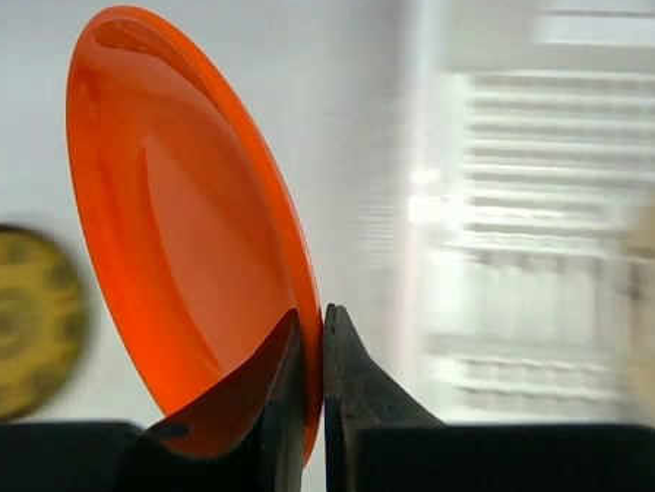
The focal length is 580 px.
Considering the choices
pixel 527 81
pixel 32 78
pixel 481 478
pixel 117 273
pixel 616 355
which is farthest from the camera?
pixel 32 78

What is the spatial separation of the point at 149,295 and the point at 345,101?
0.961 ft

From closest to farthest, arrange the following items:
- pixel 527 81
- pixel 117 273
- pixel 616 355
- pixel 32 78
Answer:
pixel 117 273, pixel 616 355, pixel 527 81, pixel 32 78

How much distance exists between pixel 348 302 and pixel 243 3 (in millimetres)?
276

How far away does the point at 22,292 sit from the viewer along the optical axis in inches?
17.47

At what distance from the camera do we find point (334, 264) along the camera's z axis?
1.444 feet

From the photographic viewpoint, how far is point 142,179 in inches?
8.32

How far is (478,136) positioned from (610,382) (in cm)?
20.2

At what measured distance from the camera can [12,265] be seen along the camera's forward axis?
0.446 metres

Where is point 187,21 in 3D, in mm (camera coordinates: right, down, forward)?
(-122, -196, 504)

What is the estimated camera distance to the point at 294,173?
18.13 inches

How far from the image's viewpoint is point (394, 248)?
0.437 m

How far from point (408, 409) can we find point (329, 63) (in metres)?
0.432

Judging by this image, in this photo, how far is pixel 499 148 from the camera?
0.441m

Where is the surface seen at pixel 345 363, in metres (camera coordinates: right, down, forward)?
(0.003, 0.021, 0.105)

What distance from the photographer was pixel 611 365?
1.312ft

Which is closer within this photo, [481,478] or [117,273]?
[481,478]

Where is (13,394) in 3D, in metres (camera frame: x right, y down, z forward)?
(-0.233, 0.110, 0.429)

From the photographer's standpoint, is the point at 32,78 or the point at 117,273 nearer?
the point at 117,273

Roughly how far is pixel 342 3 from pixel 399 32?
0.186 feet

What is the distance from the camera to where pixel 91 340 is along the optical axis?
44.3 cm

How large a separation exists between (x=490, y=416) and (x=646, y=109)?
0.861 feet
